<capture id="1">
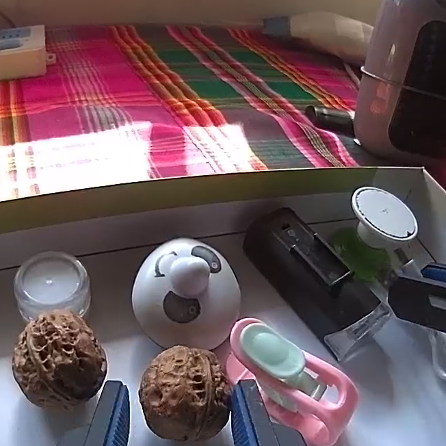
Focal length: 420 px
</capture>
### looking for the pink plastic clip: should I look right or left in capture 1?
Right.

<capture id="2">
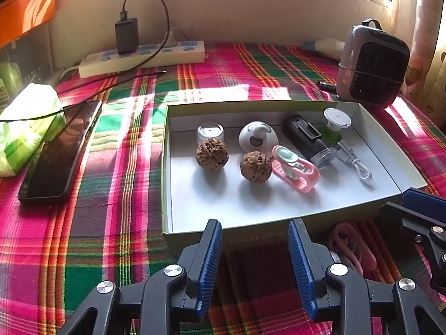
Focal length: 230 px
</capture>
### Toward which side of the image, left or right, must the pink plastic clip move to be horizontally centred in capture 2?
Left.

